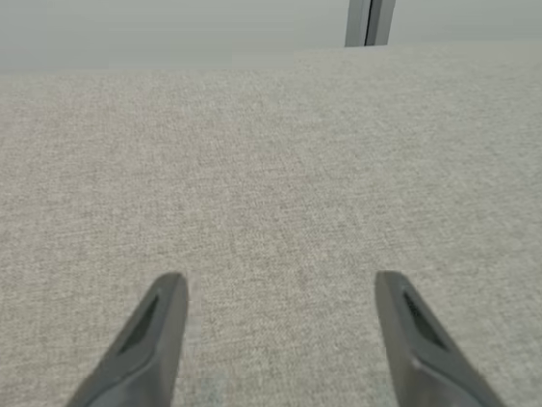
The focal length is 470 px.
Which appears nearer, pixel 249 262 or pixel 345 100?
pixel 249 262

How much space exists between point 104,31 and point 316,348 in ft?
1.776

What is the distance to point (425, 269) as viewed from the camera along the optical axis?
15.5 centimetres

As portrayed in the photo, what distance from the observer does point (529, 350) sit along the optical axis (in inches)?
5.10

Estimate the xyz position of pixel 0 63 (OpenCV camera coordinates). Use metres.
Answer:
(-0.307, -0.159, 0.565)

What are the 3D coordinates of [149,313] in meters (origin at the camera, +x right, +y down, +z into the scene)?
(-0.024, 0.022, 0.093)

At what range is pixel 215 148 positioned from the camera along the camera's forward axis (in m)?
0.219

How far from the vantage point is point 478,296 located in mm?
145

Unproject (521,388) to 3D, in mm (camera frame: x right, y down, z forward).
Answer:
(68, 50, 121)

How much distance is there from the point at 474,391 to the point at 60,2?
1.963 ft

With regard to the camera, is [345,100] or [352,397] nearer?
[352,397]

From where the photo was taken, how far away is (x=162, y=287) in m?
0.097

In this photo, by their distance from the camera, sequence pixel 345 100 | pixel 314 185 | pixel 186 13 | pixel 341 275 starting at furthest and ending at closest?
pixel 186 13 > pixel 345 100 > pixel 314 185 > pixel 341 275

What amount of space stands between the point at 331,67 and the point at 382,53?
4.7cm

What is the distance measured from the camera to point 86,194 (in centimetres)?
19.2

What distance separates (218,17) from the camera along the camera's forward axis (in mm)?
593

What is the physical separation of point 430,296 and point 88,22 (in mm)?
544

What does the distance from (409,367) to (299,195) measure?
11.7 centimetres

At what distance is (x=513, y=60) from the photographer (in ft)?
1.030

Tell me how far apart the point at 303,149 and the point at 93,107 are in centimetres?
12.0

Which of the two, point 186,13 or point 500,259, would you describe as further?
point 186,13

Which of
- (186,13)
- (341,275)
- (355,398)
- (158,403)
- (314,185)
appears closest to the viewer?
(158,403)

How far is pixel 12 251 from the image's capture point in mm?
166
